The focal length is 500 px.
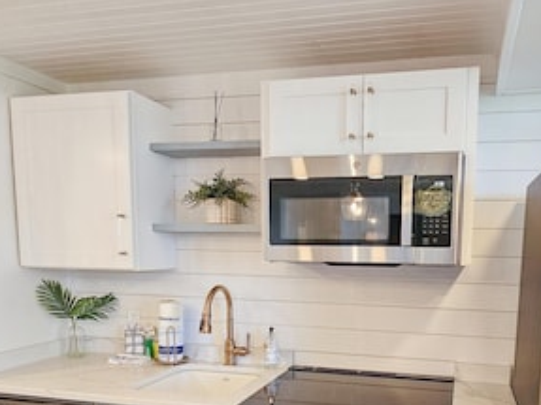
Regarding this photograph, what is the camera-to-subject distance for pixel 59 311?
2829mm

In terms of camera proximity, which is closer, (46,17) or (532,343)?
(532,343)

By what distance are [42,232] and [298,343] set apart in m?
1.34

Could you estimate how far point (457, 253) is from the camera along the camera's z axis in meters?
1.82

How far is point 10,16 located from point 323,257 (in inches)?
59.0

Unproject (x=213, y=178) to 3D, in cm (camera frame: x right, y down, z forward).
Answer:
(-26, -9, 267)

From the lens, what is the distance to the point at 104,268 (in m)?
2.49

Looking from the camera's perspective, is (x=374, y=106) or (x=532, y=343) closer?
(x=532, y=343)

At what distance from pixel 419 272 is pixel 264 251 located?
28.3 inches

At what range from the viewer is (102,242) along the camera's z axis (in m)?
2.49

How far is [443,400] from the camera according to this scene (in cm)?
182

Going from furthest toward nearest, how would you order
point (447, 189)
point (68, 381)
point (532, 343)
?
point (68, 381), point (447, 189), point (532, 343)

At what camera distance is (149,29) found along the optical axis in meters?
2.28

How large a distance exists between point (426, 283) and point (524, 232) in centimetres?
48

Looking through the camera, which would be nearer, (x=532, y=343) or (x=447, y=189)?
(x=532, y=343)

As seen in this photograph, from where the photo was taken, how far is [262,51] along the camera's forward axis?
2.41 m

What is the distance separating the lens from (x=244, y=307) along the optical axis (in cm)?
255

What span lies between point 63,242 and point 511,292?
6.90 ft

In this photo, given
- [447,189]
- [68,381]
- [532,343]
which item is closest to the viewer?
[532,343]

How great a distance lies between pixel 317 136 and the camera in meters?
2.12

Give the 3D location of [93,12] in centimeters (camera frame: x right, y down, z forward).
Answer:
(-63, -67, 218)

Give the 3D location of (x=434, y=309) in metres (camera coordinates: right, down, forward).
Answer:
(0.77, 0.50, 2.19)

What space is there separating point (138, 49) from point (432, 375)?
199cm
